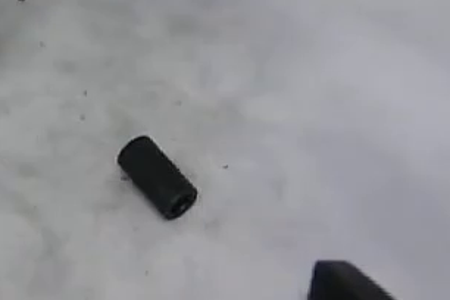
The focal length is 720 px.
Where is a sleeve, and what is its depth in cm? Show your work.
Pixel: (158, 177)
Edge pixels: (125, 144), (188, 211)
Size in pixels = sqrt((188 - 125)**2 + (211 - 144)**2) = 92 px
Real size ~ 3.9 cm
Depth = focal length * real size / size in pixels = 720 * 3.9 / 92 = 30.5 cm
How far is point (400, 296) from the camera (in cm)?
29.0
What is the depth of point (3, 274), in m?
0.275
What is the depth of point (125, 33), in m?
0.376
